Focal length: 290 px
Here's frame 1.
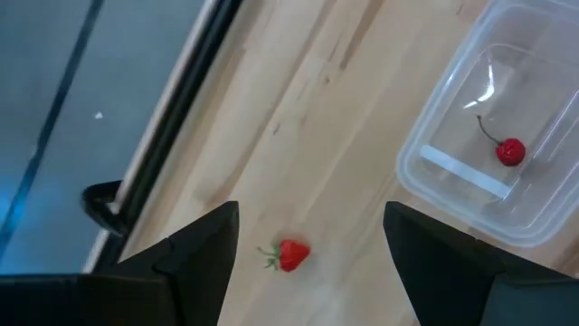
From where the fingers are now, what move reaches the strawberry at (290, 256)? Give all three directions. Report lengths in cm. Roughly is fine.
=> Move 1 cm left, 13 cm down and 15 cm forward.
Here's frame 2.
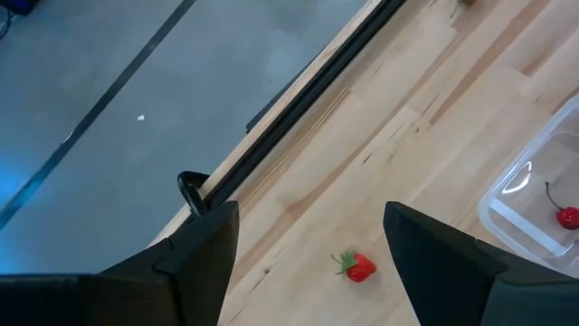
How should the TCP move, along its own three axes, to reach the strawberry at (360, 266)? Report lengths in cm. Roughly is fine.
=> It's 7 cm right, 17 cm down and 18 cm forward.
